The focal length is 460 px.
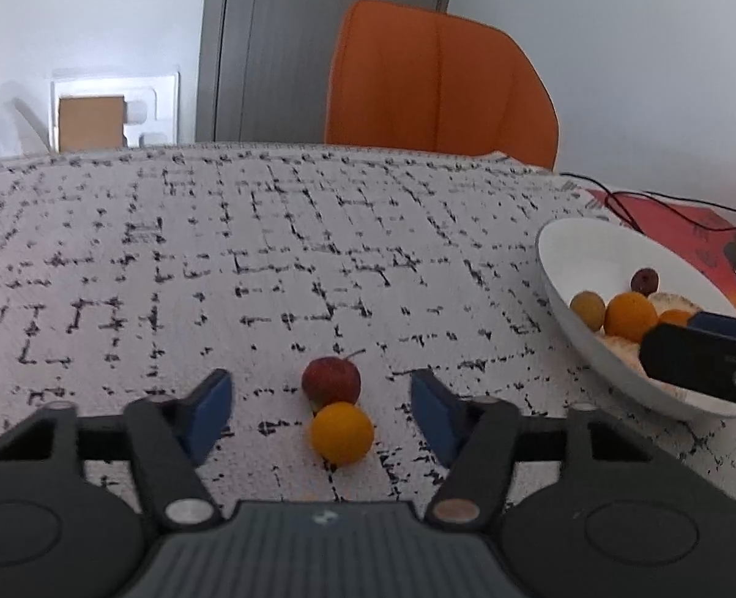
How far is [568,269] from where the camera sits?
12.15 inches

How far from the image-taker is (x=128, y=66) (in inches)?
49.25

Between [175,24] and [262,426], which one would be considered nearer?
[262,426]

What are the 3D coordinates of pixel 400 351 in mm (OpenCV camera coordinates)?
(17, 27, 236)

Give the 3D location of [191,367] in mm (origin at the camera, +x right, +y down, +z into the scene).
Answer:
(-78, 32, 192)

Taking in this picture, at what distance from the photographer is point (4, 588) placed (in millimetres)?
34

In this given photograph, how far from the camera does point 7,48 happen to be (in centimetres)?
100.4

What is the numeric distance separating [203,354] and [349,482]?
0.289 feet

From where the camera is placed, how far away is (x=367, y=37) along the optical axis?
594 mm

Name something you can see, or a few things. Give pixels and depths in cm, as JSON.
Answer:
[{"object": "woven patterned tablecloth", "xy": [206, 260], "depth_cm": 25.7}]

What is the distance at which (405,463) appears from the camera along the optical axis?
18.5 cm

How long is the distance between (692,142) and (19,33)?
1.967 meters

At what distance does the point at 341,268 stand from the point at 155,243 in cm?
11.8

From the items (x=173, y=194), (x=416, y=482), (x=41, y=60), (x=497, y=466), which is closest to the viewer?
(x=497, y=466)

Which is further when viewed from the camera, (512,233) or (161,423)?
(512,233)

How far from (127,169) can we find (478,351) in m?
0.303

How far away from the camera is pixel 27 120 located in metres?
1.100

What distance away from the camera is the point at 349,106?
0.586 metres
